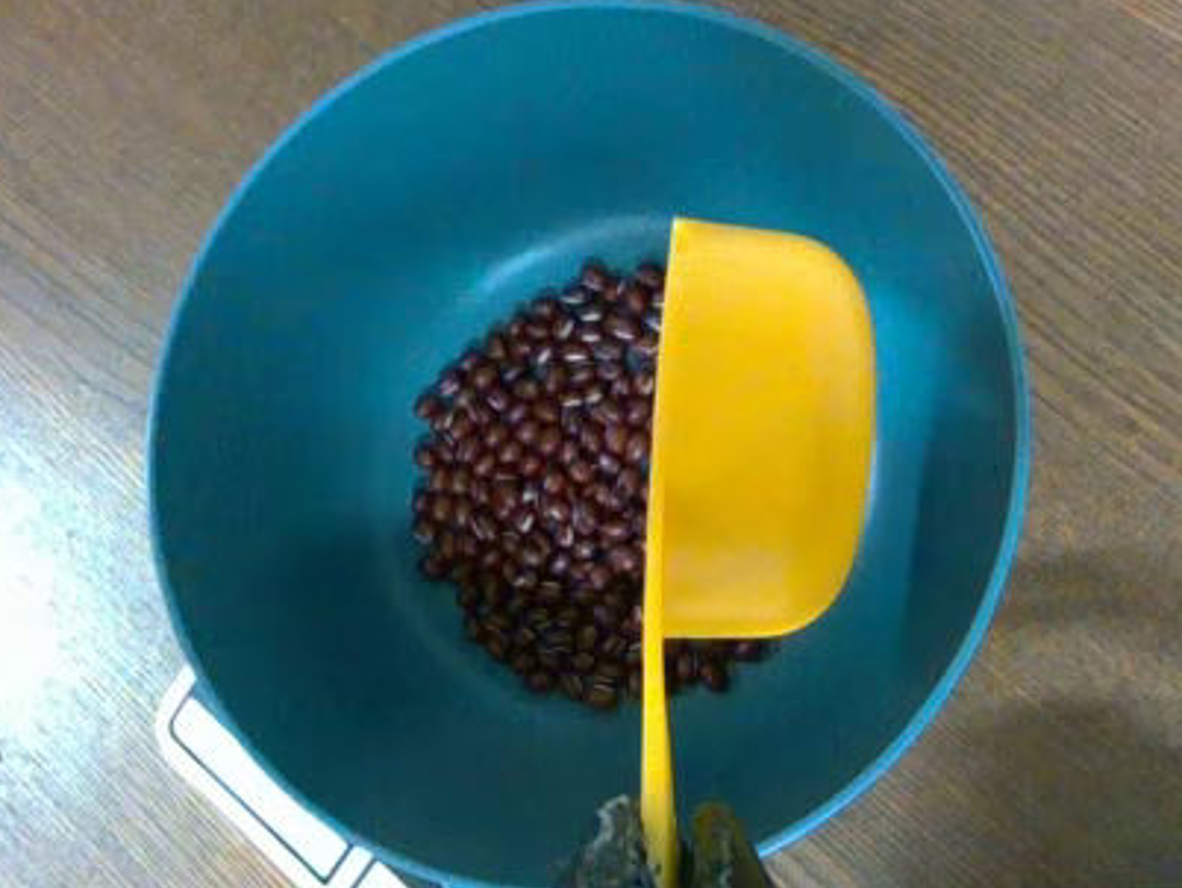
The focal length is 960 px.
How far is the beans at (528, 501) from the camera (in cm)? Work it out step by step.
Real size ≈ 9.7 cm
Opposite edges: (518, 678), (541, 294)
Size in the image = √((541 - 518)² + (678 - 294)²) = 385 px
Depth = focal length · real size / size in the image = 960 · 9.7 / 385 = 24.2 cm
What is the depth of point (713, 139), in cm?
20.8
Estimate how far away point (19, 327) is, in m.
0.32
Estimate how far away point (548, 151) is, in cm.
21.8
